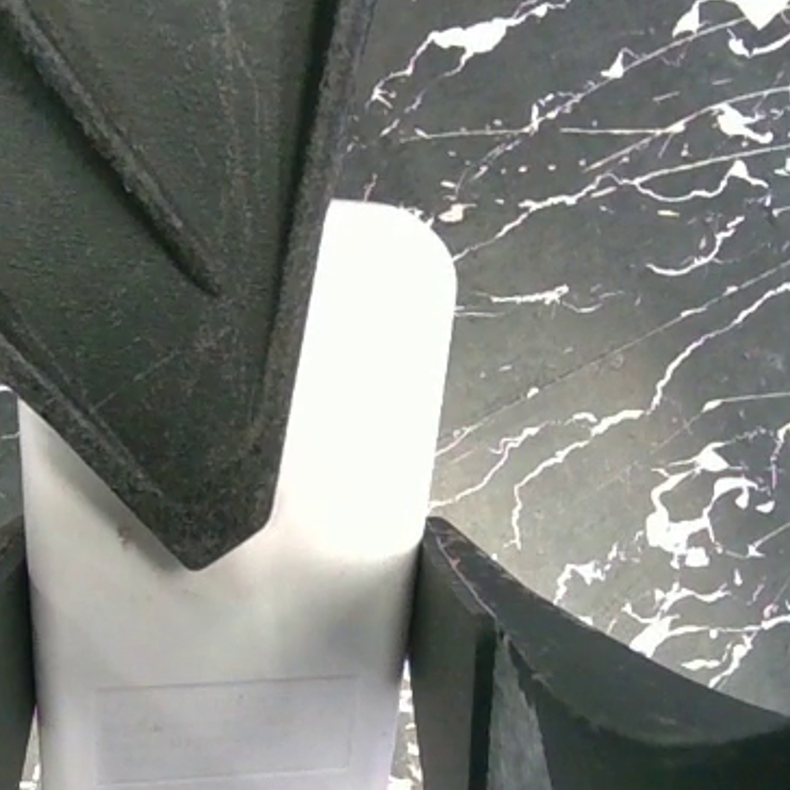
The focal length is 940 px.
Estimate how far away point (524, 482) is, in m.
0.32
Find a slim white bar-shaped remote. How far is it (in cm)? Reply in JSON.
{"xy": [220, 669], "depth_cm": 12.7}
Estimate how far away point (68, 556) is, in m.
0.12
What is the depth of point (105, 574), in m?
0.12
